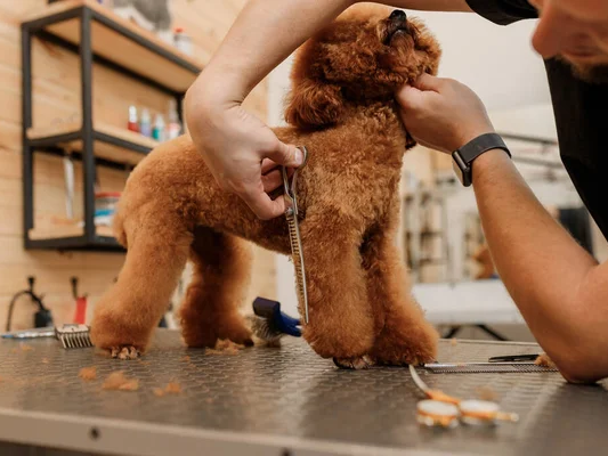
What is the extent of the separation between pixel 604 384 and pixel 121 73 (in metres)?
1.86

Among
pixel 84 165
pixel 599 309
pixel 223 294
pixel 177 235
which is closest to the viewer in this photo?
pixel 599 309

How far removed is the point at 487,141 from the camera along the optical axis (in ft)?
2.32

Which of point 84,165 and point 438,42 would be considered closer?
point 438,42

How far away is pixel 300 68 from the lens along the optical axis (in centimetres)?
80

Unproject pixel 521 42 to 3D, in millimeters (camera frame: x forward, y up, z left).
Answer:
(3041, 1008, -1185)

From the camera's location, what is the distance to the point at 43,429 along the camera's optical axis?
484 mm

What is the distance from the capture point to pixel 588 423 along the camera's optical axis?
0.47 metres

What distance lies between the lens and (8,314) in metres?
1.58

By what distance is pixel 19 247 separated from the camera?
5.30 feet

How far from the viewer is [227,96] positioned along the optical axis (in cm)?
68

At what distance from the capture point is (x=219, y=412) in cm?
49

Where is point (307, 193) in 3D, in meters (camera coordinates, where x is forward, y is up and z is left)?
(0.76, 0.05, 0.00)

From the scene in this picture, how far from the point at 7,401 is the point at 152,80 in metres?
1.80

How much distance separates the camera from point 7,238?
158 centimetres

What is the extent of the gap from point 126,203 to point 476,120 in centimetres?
60

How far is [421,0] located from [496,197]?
341 mm

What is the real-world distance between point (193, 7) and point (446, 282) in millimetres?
1940

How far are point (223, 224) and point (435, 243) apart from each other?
245cm

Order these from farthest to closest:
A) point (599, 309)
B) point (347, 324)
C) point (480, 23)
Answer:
point (480, 23), point (347, 324), point (599, 309)

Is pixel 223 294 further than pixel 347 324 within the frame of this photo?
Yes

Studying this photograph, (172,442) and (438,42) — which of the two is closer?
(172,442)

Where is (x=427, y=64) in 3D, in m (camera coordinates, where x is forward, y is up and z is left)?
(0.80, 0.23, -0.18)
